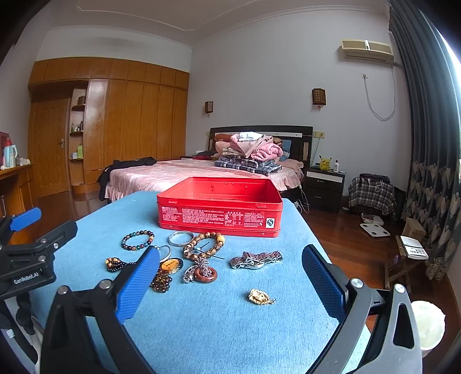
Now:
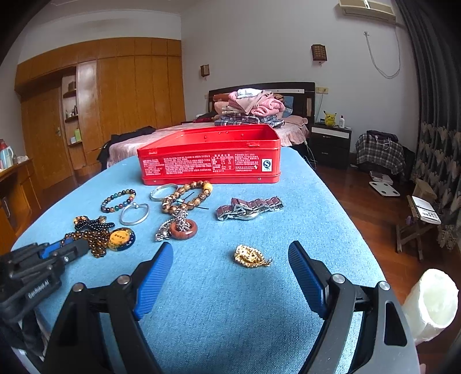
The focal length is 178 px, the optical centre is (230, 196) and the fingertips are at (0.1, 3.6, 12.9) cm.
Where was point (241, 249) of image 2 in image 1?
[253, 291]
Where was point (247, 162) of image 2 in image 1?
[254, 220]
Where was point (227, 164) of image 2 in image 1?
[237, 220]
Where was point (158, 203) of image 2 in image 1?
[177, 248]
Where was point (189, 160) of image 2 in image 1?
[205, 214]
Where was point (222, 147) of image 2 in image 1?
[235, 206]
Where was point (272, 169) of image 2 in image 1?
[274, 226]
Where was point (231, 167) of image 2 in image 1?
[240, 223]
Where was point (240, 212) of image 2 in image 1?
[249, 263]
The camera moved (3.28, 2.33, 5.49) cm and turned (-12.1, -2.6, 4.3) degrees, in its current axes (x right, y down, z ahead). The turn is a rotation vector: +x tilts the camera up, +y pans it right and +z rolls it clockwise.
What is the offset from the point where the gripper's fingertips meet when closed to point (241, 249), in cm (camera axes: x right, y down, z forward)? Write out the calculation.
Match in image 1: (253, 291)
Lens distortion: too large to triangulate
Depth ≈ 14.3 cm
Right of the camera = (x - centre x) · depth / focal length = (241 - 230) · 14.3 / 178 = 0.9 cm
Down from the camera = (y - centre y) · depth / focal length = (249 - 196) · 14.3 / 178 = 4.3 cm
From the fingertips = (right, down, depth) - fingertips = (0.9, 4.3, 14.3) - (0.1, 3.6, 12.9) = (0.8, 0.7, 1.4) cm
Between the fingers? maybe
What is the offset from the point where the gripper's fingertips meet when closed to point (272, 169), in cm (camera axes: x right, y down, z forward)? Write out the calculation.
Match in image 1: (274, 226)
Lens distortion: too large to triangulate
Depth ≈ 26.2 cm
Right of the camera ≈ 6.4 cm
Down from the camera ≈ -4.1 cm
From the fingertips = (right, down, depth) - fingertips = (6.4, -4.1, 26.2) - (0.1, 3.6, 12.9) = (6.3, -7.7, 13.3) cm
Between the fingers? no
